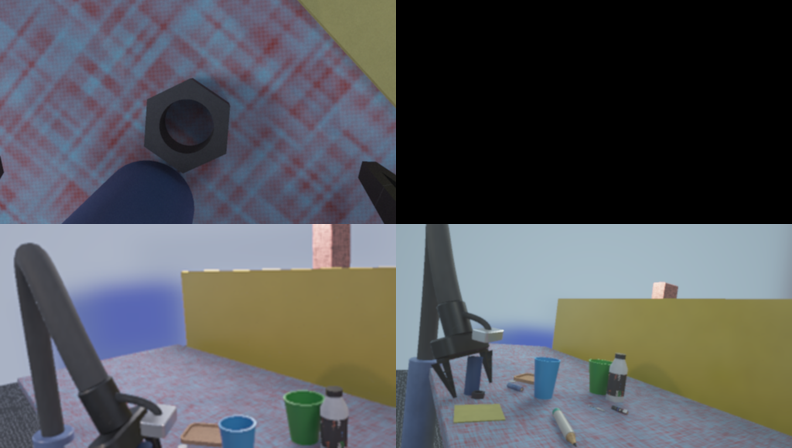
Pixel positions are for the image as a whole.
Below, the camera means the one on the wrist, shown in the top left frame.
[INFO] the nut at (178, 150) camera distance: 12.4 cm
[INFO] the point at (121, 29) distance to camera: 13.3 cm
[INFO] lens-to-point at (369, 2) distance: 12.5 cm
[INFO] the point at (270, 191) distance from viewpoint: 13.6 cm
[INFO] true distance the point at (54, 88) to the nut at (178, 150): 5.0 cm
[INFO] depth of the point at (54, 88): 13.6 cm
